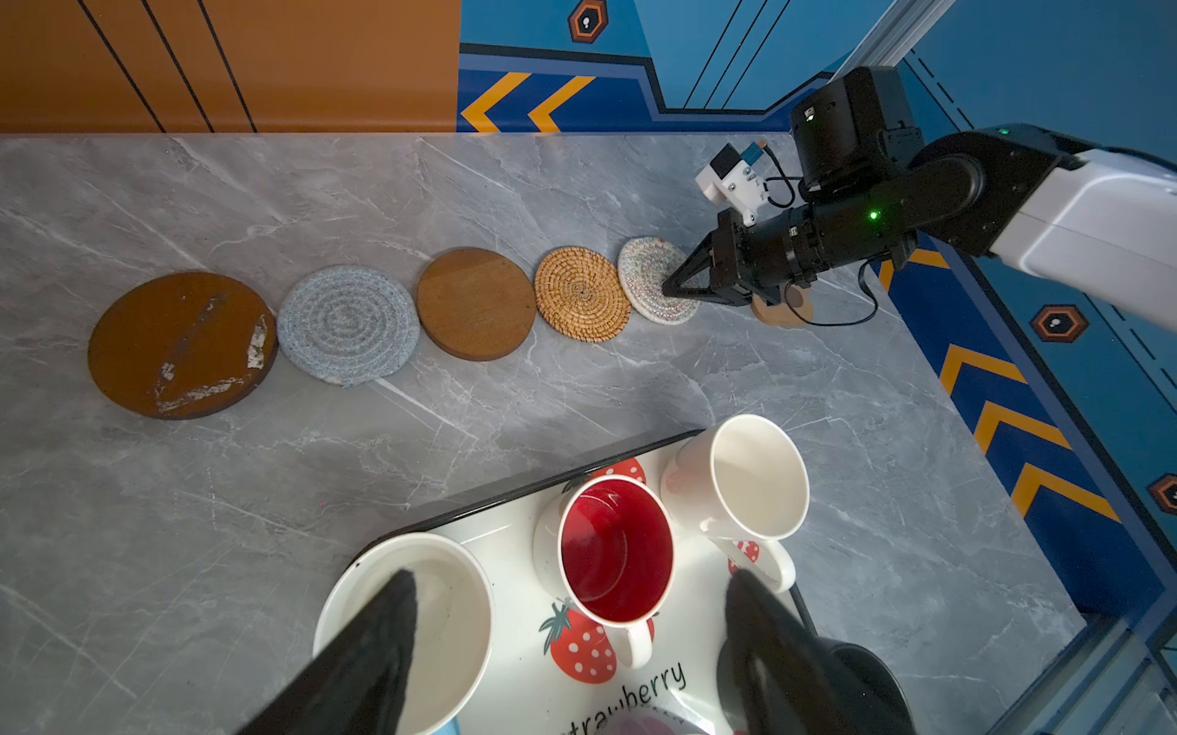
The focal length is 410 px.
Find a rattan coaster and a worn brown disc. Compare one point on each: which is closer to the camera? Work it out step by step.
Rattan coaster: pixel (582, 302), depth: about 42.8 cm
Worn brown disc: pixel (186, 340), depth: about 30.5 cm
Depths: 30.5 < 42.8
Answer: worn brown disc
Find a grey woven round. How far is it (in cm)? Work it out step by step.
Position in the image: (349, 327)
Edges: (327, 267), (365, 381)
Apparent size = sqrt((365 - 327)^2 + (381 - 267)^2) = 120 px
True size: about 10.5 cm
Depth = focal length * true size / apparent size = 410 * 10.5 / 120 = 35.9 cm
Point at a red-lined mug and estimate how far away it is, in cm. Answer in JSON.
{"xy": [602, 544], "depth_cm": 34.0}
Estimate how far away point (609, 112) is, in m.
0.56
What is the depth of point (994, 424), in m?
0.57
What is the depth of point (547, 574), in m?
0.29
